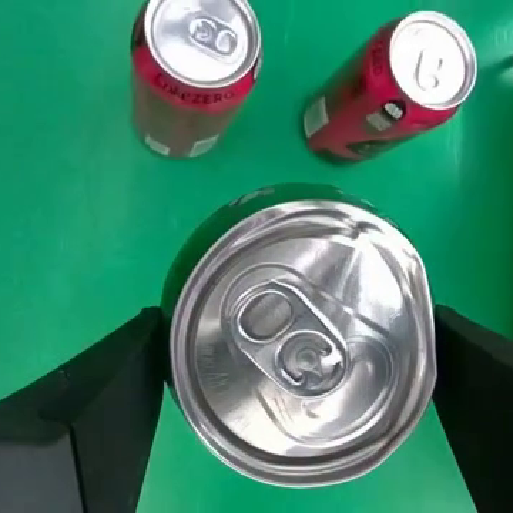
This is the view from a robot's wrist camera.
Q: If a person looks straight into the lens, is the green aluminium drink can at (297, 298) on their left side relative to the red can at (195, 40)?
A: yes
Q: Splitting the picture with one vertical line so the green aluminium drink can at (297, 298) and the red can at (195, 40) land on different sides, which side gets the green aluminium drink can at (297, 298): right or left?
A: right
